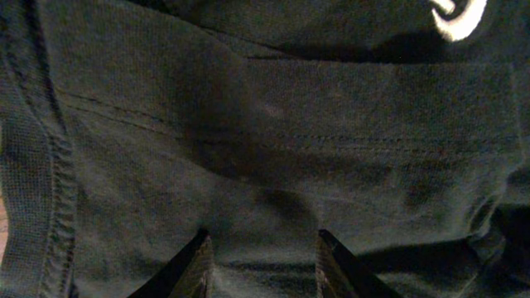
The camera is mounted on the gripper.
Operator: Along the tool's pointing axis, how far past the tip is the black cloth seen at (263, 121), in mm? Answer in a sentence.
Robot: The fingertips would draw level with the black cloth seen at (263, 121) after a forward move of 16 mm.
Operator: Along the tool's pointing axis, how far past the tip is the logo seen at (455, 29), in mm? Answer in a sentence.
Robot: The fingertips would draw level with the logo seen at (455, 29) after a forward move of 26 mm.
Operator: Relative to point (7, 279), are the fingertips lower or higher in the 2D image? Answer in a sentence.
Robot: The fingertips are higher in the 2D image.
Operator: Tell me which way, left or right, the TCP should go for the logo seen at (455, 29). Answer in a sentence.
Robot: The lateral correction needed for the logo seen at (455, 29) is to the right.
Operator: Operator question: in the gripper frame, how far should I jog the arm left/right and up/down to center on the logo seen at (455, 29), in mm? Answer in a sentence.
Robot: It's 63 mm right and 69 mm up in the gripper's frame.
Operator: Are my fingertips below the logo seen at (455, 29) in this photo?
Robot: Yep.
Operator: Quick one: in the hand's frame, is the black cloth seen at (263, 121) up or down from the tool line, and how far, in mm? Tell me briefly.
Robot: Shift 41 mm up.
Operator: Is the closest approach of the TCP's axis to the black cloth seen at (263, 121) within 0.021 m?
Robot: Nope
